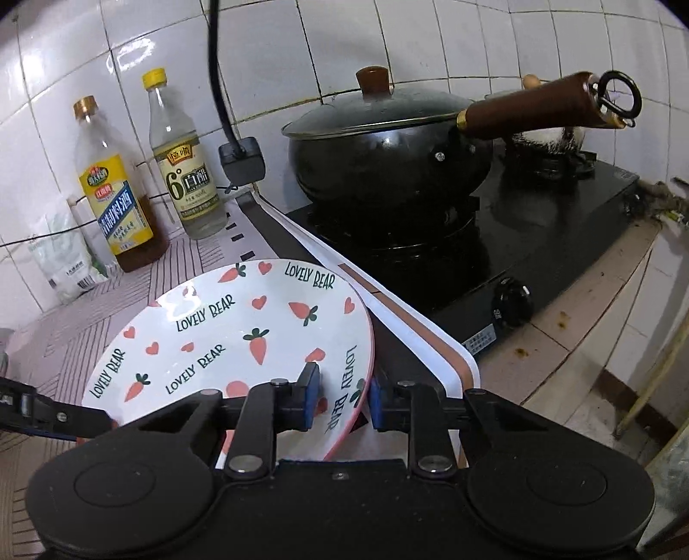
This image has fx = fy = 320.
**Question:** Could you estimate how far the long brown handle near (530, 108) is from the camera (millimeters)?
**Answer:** 150 millimeters

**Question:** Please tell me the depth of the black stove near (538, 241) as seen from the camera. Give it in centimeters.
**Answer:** 34.4 centimeters

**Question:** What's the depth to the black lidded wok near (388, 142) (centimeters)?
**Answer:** 26.7 centimeters

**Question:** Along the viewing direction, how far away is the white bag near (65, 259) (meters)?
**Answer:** 0.337 meters

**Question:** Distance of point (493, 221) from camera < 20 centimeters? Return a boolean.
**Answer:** False

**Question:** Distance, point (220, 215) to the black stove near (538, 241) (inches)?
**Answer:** 16.5 inches

